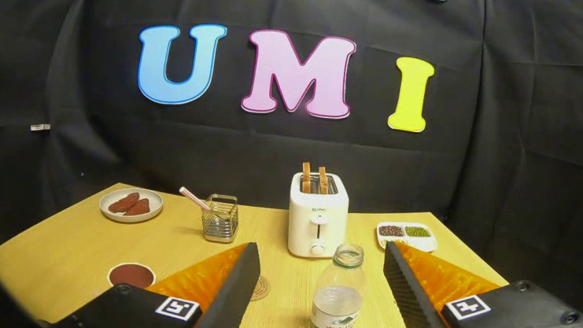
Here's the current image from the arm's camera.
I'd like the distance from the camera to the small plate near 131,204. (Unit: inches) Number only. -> 24.4
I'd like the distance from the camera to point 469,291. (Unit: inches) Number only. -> 3.0
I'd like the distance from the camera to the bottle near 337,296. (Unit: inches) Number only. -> 9.2
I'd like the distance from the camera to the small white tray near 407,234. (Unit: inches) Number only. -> 22.7
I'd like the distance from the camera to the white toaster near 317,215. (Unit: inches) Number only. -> 18.7
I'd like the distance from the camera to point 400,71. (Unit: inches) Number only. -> 29.2
